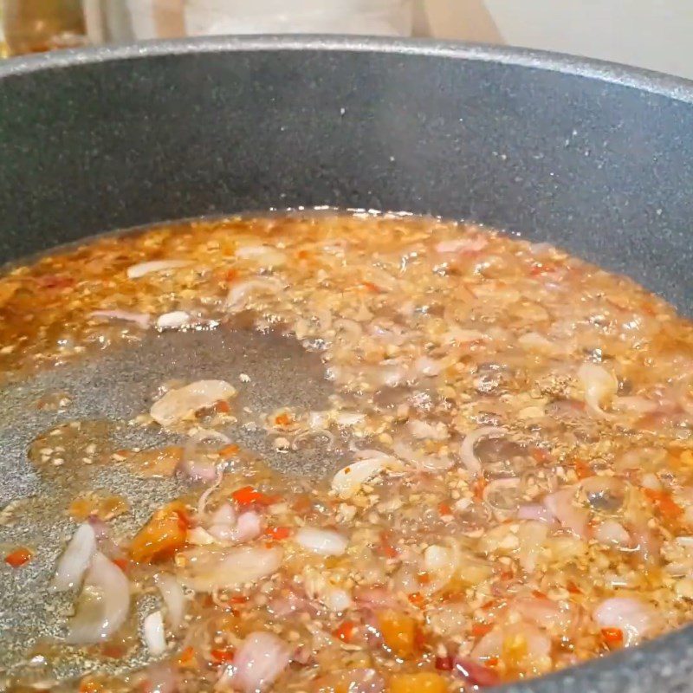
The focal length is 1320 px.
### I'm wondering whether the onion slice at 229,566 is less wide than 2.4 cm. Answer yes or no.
Yes.

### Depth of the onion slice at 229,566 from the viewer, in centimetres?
Around 36.8 cm.

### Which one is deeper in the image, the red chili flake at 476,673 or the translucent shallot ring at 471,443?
The translucent shallot ring.

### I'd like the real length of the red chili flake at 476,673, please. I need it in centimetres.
Around 1.2 cm.

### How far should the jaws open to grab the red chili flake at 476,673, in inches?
Around 0.2 in.

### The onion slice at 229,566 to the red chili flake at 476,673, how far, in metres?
Around 0.075 m.

